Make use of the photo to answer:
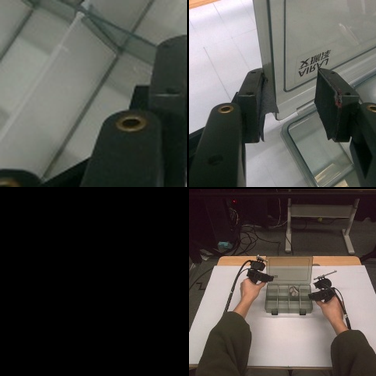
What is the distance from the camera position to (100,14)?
12.5 centimetres

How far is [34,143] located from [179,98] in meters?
0.066

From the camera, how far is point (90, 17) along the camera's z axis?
0.118 metres

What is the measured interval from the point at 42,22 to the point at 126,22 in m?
0.043

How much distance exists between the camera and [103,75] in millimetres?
152

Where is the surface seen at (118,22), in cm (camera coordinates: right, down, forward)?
(1.0, -2.7, 14.0)

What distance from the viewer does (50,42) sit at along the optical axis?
0.167 metres

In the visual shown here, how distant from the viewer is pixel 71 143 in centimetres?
15.4

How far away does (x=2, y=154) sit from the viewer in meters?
0.107

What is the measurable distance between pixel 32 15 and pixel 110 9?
0.054 m

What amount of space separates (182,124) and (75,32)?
57mm

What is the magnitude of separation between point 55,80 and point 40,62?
45 mm

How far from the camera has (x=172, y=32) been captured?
147 millimetres

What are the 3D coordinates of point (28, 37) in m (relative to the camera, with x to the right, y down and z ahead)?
(-0.028, -0.025, 0.171)

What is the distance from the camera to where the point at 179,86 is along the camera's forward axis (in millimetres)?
75

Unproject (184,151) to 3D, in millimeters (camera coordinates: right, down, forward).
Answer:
(19, 13, 77)

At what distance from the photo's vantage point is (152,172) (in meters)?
0.058
